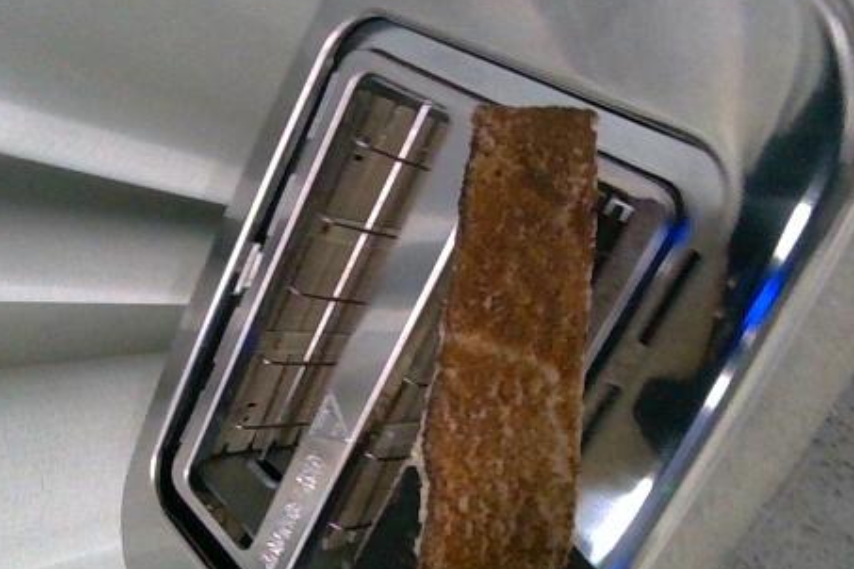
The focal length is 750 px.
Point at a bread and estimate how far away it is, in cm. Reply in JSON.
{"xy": [498, 449], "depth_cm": 7.7}
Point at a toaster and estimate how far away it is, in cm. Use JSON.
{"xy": [724, 65], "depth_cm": 14.3}
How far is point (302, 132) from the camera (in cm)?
21.3
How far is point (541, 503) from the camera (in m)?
0.076
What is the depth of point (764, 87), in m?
0.138
